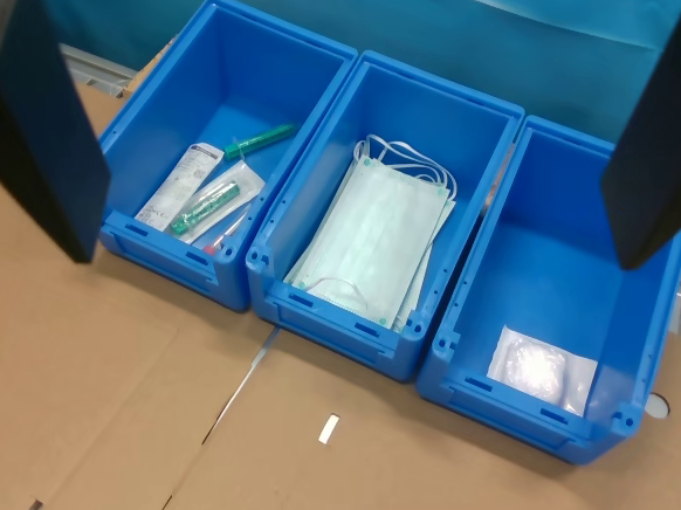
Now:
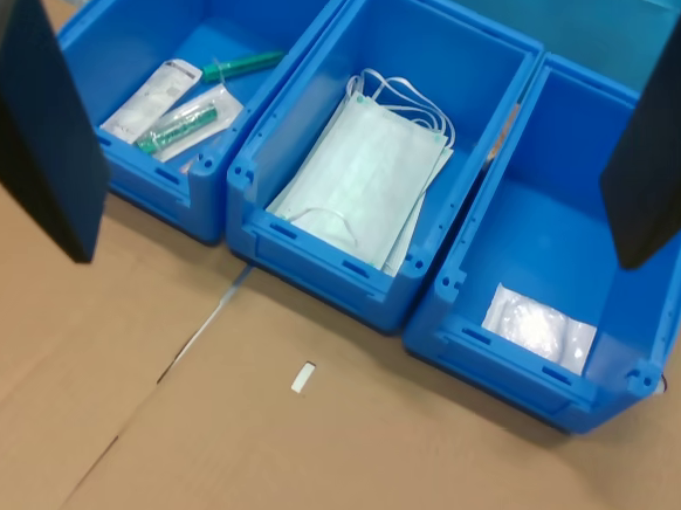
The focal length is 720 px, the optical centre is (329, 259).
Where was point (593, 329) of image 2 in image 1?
[594, 363]
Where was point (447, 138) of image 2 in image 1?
[449, 190]
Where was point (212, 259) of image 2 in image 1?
[243, 324]
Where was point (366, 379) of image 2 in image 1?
[385, 426]
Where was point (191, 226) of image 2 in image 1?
[221, 298]
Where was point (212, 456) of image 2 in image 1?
[252, 507]
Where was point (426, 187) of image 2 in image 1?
[433, 239]
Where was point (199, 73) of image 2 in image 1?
[221, 153]
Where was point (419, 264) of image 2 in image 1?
[418, 329]
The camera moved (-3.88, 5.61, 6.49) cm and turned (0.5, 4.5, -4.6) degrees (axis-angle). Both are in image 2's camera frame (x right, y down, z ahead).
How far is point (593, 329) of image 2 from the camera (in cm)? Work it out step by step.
In image 1: (594, 363)
Lens distortion: small
With the camera's turn undone = (594, 363) rotated by (-0.5, -4.5, 4.6) degrees = (523, 385)
Shift in x = 523 - 593 = -70 px
Pixels from centre = 523 - 329 = 194 px
Depth = (focal length × move right - pixels from centre × move ahead) / shift = (720 × (-3.88) - 194 × 6.49) / (-70) = (-2793.6 - 1259.06) / (-70) = -4052.66 / (-70) = 57.9 cm
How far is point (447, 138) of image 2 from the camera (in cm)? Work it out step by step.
In image 1: (449, 190)
Lens distortion: small
With the camera's turn undone = (449, 190) rotated by (-0.5, -4.5, 4.6) degrees = (396, 204)
Shift in y = 204 - 138 = 66 px
Pixels from centre = 204 - 259 = -55 px
Depth = (focal length × move down - pixels from centre × move ahead) / shift = (720 × 5.61 - (-55) × 6.49) / 66 = (4039.2 - (-356.95)) / 66 = 4396.15 / 66 = 66.6 cm
